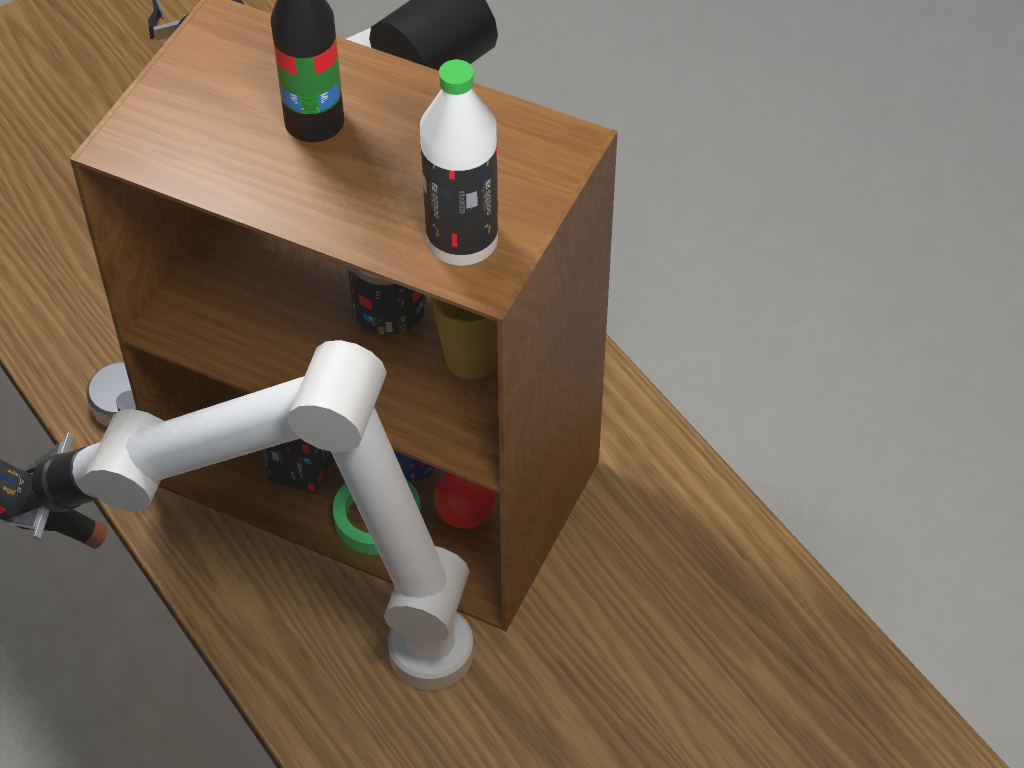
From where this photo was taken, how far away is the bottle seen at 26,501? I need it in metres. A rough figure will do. 2.2 m
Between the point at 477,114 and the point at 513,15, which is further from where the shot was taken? the point at 513,15
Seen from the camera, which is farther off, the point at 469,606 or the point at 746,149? the point at 746,149
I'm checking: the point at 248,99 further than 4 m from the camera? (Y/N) N
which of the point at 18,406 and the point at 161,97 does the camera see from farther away the point at 18,406
